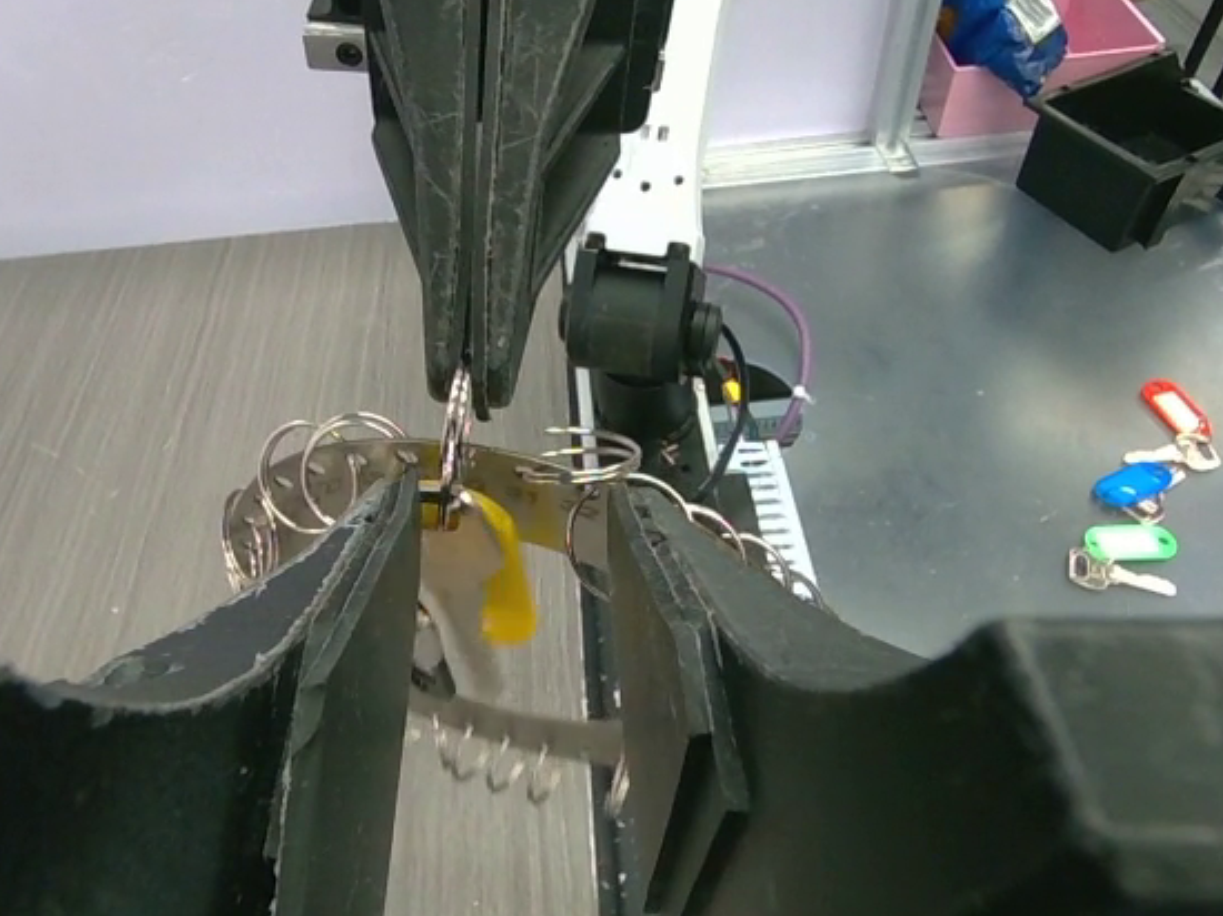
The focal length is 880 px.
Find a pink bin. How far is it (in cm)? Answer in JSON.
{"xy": [963, 101], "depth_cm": 73.7}
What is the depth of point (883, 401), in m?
0.58
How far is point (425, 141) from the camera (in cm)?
13.8
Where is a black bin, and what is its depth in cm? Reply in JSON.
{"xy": [1117, 181], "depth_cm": 61.7}
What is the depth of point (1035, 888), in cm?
3.3
